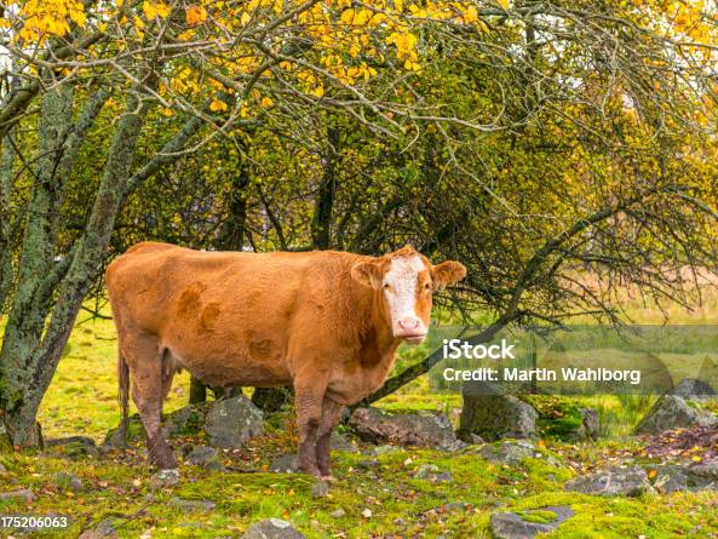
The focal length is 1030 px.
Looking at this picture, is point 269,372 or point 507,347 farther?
point 507,347

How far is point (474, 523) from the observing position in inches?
370

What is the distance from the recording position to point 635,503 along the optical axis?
986 cm

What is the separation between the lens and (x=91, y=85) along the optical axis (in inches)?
497

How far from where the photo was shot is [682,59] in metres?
13.4

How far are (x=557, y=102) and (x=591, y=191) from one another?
203cm

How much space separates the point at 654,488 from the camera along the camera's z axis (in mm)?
10858

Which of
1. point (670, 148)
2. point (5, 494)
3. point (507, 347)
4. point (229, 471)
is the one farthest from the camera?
point (507, 347)

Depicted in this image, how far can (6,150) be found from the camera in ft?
46.7

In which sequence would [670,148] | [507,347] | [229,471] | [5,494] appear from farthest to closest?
[507,347], [670,148], [229,471], [5,494]

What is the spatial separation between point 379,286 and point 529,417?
7011 mm

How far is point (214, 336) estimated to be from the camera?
11341 mm

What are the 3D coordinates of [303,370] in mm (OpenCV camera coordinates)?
(-587, 1060, 10838)

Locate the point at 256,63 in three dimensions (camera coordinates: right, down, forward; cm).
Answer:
(-121, -242, 1210)

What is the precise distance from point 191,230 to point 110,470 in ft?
18.9

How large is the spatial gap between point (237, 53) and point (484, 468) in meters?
5.62

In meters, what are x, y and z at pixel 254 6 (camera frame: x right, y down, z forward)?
(-0.95, -2.40, 9.38)

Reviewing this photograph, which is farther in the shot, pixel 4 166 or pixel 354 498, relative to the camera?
pixel 4 166

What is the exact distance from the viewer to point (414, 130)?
13.6 meters

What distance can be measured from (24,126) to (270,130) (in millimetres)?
4732

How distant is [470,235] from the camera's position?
14.9 metres

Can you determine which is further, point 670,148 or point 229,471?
point 670,148

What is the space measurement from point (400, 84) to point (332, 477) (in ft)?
16.4
